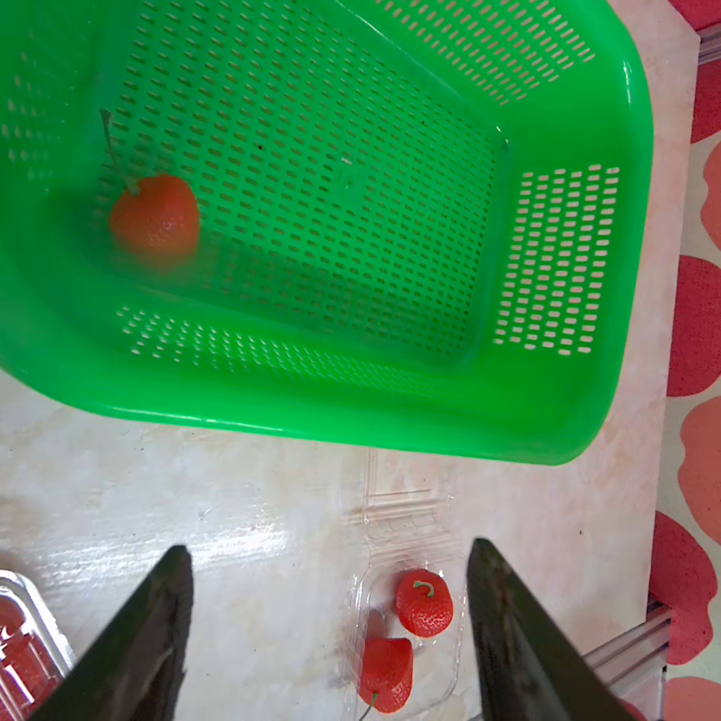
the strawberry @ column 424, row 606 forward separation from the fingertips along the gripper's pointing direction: 13 centimetres
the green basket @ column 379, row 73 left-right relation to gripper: right
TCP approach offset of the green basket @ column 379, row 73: 27 centimetres
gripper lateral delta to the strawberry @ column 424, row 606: right by 7 centimetres
